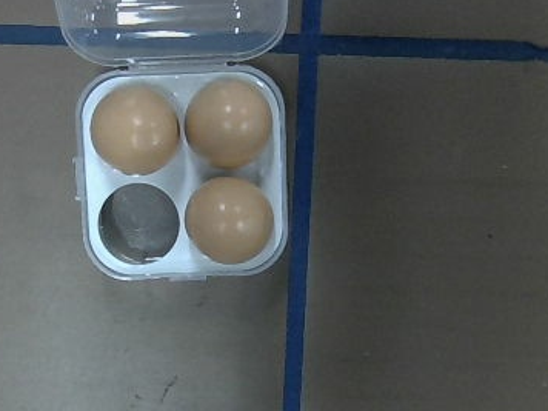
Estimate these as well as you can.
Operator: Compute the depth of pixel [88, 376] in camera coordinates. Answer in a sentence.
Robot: The distance from the camera to pixel [88, 376] is 38.3 cm.
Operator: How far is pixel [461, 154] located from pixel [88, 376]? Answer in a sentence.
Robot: Taking depth into account, pixel [461, 154] and pixel [88, 376] are 23.6 cm apart.
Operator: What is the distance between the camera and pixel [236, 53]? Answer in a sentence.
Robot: The range from the camera to pixel [236, 53] is 37.7 cm.
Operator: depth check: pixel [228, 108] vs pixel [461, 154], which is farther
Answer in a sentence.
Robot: Seen from the camera, of pixel [228, 108] and pixel [461, 154] the further one is pixel [461, 154].
